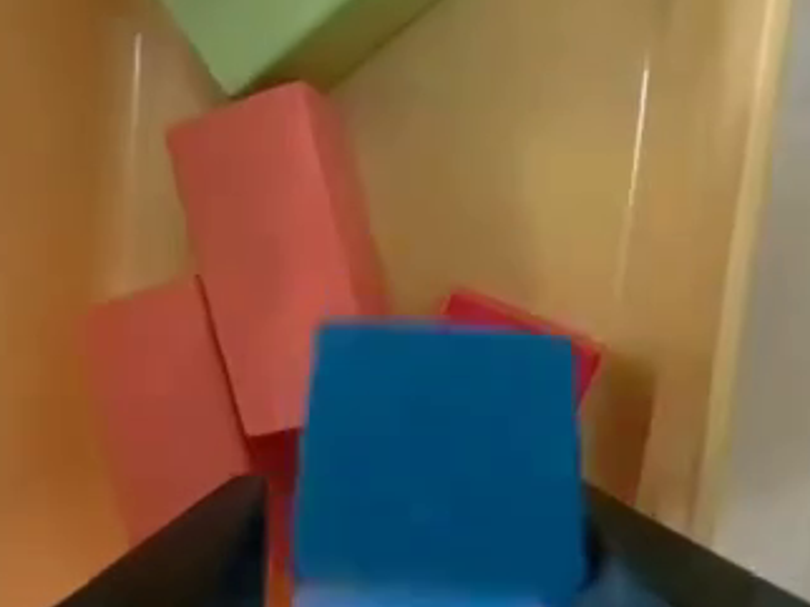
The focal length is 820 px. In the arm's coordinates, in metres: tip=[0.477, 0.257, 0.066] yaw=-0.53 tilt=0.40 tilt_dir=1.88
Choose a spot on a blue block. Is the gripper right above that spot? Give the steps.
Blue block: at (438, 492)
Going straight down, the gripper lands at: (410, 514)
Error right in the image ≈ 0.009 m
Error up in the image ≈ 0.009 m
Image right, in the arm's axes = (cos(yaw), sin(yaw)) = (cos(-0.53), sin(-0.53)) = (0.863, -0.506)
Image up, in the arm's axes = (-sin(yaw), cos(yaw)) = (0.506, 0.863)
Move = error right × image right + error up × image up = 0.009 × (0.863, -0.506) + 0.009 × (0.506, 0.863) = (0.012, 0.003) m
Goal = tip + move = (0.477, 0.257) + (0.012, 0.003) = (0.489, 0.260) m
Distance to move = √(0.012² + 0.003²) = 0.012 m
Lined up (within 0.02 m)? 0.012 < 0.02, so yes
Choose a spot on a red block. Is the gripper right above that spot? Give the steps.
Red block: at (169, 426)
Going straight down, the gripper lands at: (410, 514)
Error right in the image ≈ -0.054 m
Error up in the image ≈ 0.004 m
Image right, in the arm's axes = (cos(yaw), sin(yaw)) = (cos(-0.53), sin(-0.53)) = (0.863, -0.506)
Image up, in the arm's axes = (-sin(yaw), cos(yaw)) = (0.506, 0.863)
Move = error right × image right + error up × image up = -0.054 × (0.863, -0.506) + 0.004 × (0.506, 0.863) = (-0.045, 0.031) m
Goal = tip + move = (0.477, 0.257) + (-0.045, 0.031) = (0.432, 0.288) m
Distance to move = √((-0.045)² + 0.031²) = 0.055 m
Lined up (within 0.02 m)? 0.055 ≥ 0.02, so no
